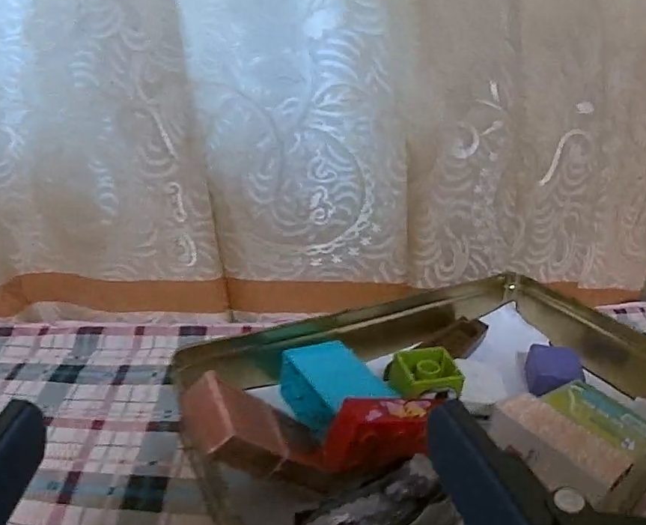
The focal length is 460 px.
> I want to know how far the red block at column 371, row 432 is from the camera. (in centimeters) Roughly is fine.
19 centimeters
> Depth reading at the blue block at column 326, row 383? (in centimeters) Roughly is fine.
23 centimeters
> I'd like to know the distance between the green block at column 427, row 374 and the blue block at column 326, row 383. (in centimeters) Roughly is fine.
5 centimeters
> Which object has the greater depth, the green block at column 427, row 374 or the purple cube at column 552, row 368?
the purple cube
> What distance is there between the red block at column 371, row 432 and the patterned curtain at column 173, row 61? (in centimeters) Roughly is fine.
27 centimeters
> what depth is the gold-rimmed tin tray at column 614, row 342 at
(in centimeters) Roughly is fine.
29 centimeters
